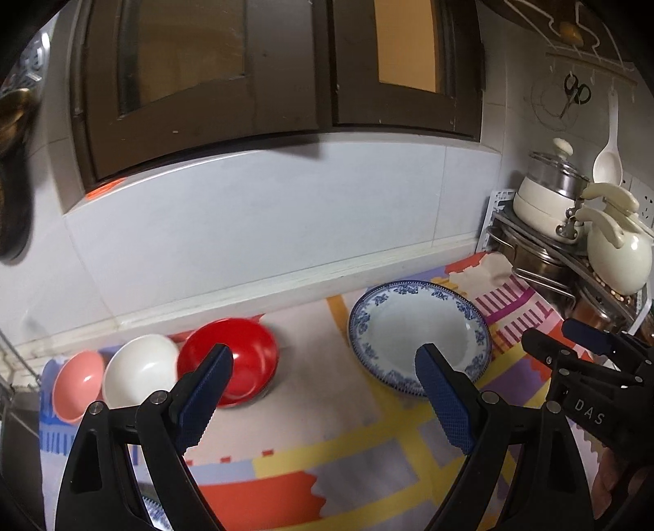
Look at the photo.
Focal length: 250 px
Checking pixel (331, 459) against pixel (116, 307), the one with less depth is pixel (331, 459).
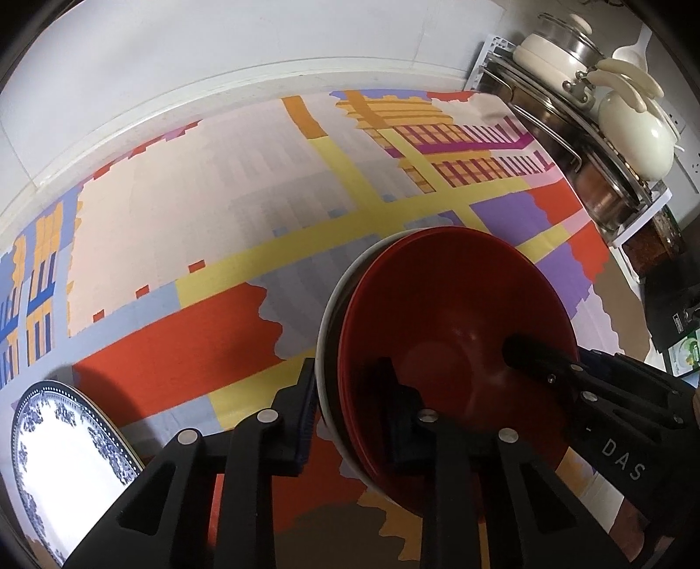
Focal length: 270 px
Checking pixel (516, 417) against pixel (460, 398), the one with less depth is pixel (516, 417).
